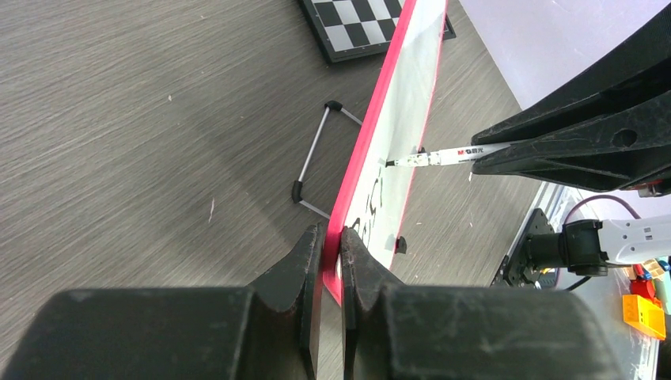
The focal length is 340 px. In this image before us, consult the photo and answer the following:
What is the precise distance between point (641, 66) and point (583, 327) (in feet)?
0.57

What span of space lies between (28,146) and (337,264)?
0.987 feet

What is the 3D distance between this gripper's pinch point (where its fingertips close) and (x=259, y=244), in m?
0.24

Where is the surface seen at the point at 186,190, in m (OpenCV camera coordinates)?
(-0.148, -0.002, 0.339)

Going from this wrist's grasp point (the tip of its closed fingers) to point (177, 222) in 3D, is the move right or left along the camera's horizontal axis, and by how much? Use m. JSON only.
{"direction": "left", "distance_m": 0.150}

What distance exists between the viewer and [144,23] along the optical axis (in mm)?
351

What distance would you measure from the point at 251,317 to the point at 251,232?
338 mm

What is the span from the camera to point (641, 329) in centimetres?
82.4

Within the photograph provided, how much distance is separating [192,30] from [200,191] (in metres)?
0.18

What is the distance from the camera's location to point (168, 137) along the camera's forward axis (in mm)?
340

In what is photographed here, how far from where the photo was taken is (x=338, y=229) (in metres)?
0.14

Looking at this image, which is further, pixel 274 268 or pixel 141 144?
pixel 141 144

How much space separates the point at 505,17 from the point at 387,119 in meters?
0.69

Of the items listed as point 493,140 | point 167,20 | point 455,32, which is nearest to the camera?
point 493,140

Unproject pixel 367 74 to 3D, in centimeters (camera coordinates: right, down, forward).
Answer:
(4.9, -17.7, 51.4)

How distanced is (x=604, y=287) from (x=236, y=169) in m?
0.89

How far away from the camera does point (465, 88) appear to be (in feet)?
2.15

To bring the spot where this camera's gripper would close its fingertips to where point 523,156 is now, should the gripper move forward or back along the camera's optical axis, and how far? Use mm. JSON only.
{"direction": "forward", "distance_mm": 40}

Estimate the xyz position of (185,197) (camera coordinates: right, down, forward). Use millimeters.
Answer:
(-148, 5, 337)

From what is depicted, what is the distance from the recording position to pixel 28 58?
0.29m

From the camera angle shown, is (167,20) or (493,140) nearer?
(493,140)

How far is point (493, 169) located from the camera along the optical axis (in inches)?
8.12

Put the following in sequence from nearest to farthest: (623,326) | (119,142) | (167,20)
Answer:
(119,142) → (167,20) → (623,326)

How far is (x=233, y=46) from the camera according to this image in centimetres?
40.2

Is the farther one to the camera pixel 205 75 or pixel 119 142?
pixel 205 75

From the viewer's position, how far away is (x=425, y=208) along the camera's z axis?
52.2 centimetres

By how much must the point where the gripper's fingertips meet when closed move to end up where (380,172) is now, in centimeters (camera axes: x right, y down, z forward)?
(2.8, -2.9, 4.3)
